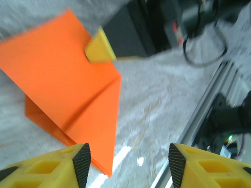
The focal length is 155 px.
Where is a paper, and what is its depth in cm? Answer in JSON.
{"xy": [67, 86], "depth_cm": 16.8}
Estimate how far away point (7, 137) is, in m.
0.162
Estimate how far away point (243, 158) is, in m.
0.398
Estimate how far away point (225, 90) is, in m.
0.463
